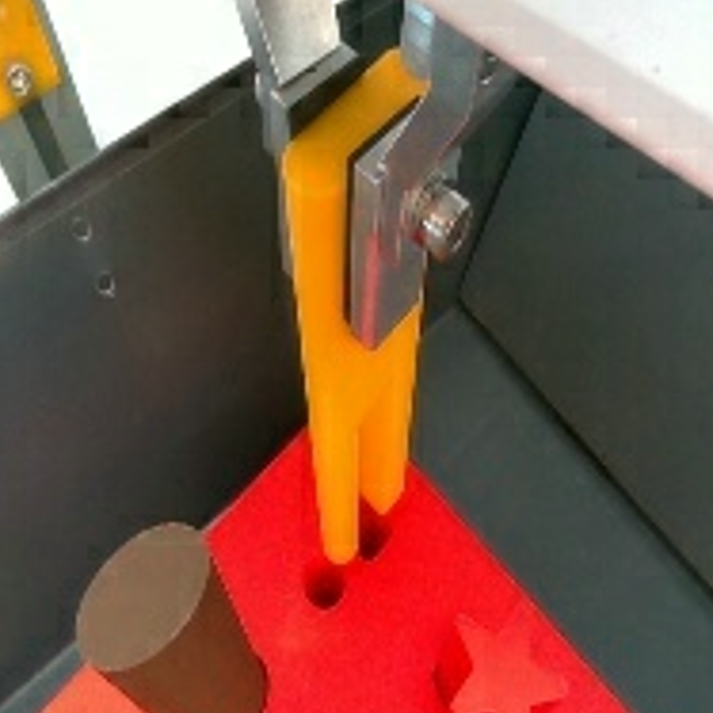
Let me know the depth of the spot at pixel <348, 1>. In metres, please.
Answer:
Maybe 0.255 metres.
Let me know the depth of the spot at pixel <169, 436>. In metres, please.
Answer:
Maybe 0.273 metres.
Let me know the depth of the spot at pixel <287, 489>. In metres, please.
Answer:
Maybe 0.260 metres.
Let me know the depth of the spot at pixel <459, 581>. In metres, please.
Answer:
Maybe 0.242 metres.
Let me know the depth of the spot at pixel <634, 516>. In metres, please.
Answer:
Maybe 0.307 metres.
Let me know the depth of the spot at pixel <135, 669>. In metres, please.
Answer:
Maybe 0.132 metres.
